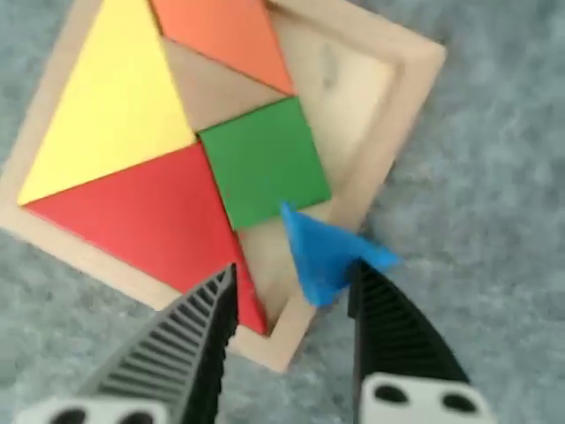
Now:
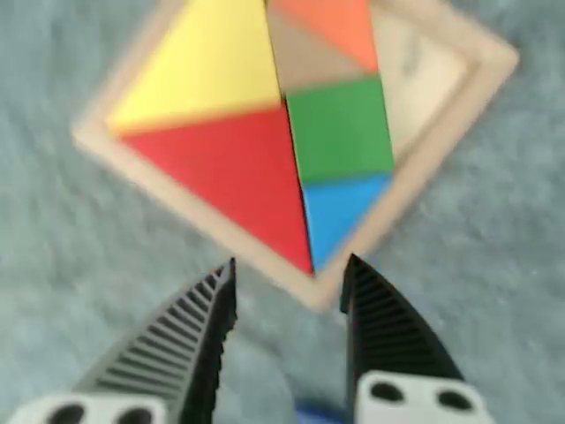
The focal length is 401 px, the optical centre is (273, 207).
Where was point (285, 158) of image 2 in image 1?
[211, 205]
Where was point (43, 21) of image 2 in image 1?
out of view
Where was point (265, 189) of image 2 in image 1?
[196, 242]
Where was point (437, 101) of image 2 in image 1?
[369, 114]
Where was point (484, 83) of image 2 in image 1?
[415, 86]
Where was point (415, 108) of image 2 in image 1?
[346, 126]
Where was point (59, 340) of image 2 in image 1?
out of view
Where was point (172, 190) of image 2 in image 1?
[99, 259]
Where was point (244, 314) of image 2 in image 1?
hidden
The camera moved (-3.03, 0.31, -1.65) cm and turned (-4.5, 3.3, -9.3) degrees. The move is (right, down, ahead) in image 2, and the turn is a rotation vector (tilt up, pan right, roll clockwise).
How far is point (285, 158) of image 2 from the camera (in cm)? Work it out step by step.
In image 1: (211, 205)
Lens distortion: small
With the camera's turn undone = (211, 205) rotated by (4.5, -3.3, 9.3) degrees = (191, 161)
Parallax in x = 191 - 285 = -94 px
Pixels from centre = 191 - 273 = -82 px
Depth = (focal length * move right - pixels from centre * move ahead) / parallax = (401 * (-3.03) - (-82) * (-1.65)) / (-94) = (-1215.03 - 135.3) / (-94) = -1350.33 / (-94) = 14.4 cm
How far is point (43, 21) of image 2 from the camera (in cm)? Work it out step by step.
In image 1: out of view, so can't triangulate
Estimated depth ≈ 15.3 cm
